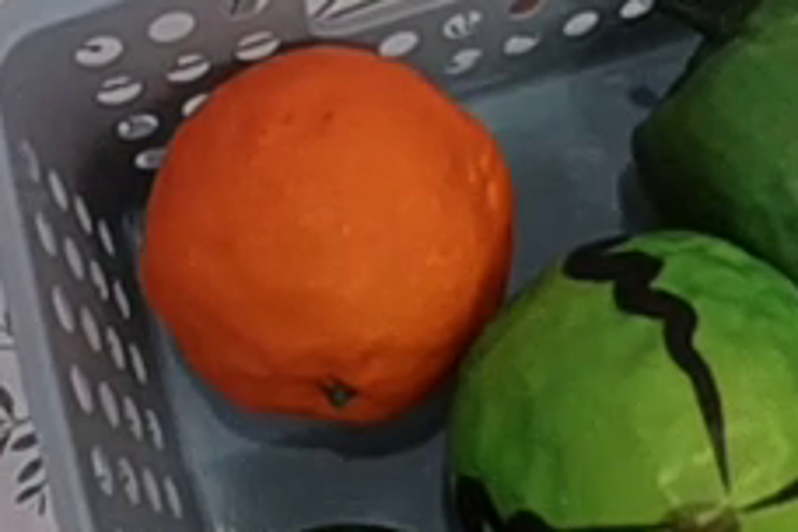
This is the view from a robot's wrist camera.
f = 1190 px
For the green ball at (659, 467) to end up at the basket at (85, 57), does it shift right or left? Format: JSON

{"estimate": "left"}

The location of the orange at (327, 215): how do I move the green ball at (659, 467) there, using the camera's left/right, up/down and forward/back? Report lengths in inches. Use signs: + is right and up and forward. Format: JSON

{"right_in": -2.1, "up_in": 1.5, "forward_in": 1.1}

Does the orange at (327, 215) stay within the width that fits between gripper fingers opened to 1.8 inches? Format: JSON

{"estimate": false}

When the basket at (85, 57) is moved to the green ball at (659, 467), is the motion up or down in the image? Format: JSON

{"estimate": "down"}

